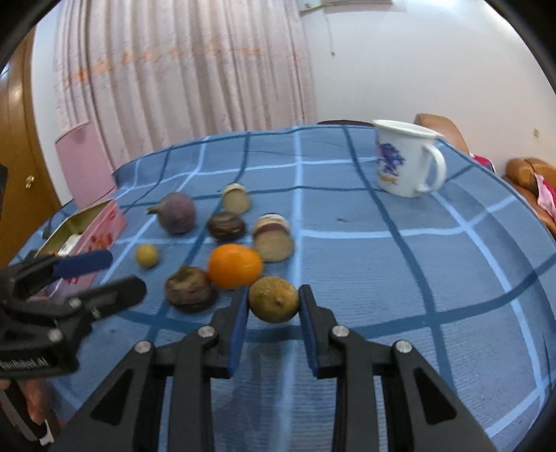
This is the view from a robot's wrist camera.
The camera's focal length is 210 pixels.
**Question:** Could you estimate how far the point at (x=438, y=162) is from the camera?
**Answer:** The camera is 0.181 m from the point at (x=438, y=162).

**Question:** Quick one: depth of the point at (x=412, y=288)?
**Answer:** That's 0.135 m.

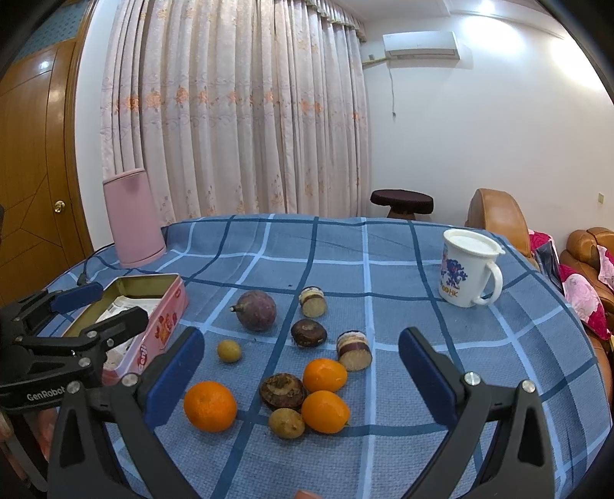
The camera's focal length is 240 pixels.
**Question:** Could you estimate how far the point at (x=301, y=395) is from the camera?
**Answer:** The camera is 0.181 m from the point at (x=301, y=395).

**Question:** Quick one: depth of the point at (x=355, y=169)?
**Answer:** That's 2.222 m.

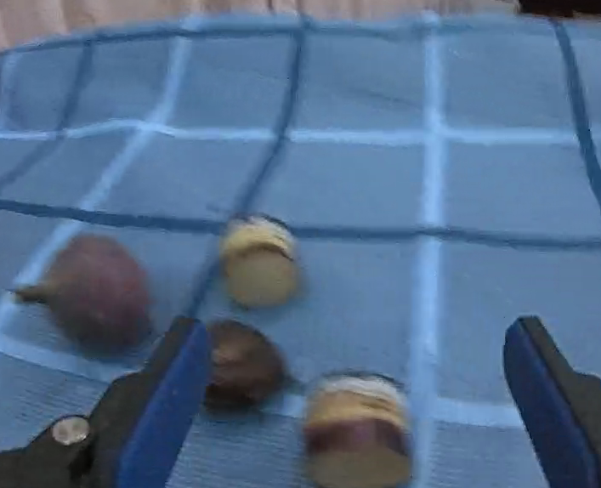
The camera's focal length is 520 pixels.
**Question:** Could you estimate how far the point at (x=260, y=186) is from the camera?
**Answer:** The camera is 0.310 m from the point at (x=260, y=186).

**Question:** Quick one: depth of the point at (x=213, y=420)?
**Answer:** That's 0.188 m.

